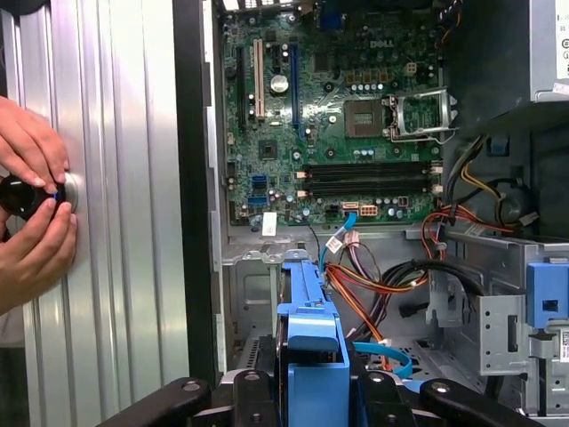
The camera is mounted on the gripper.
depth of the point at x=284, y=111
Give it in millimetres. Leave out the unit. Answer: 401
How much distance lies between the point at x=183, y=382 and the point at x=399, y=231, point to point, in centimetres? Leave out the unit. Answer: 35.1
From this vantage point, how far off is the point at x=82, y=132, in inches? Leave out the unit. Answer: 16.9
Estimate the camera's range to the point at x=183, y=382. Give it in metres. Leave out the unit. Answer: 0.106
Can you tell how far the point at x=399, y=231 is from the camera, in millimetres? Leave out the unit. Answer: 414
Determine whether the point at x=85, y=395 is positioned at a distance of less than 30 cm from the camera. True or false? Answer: false
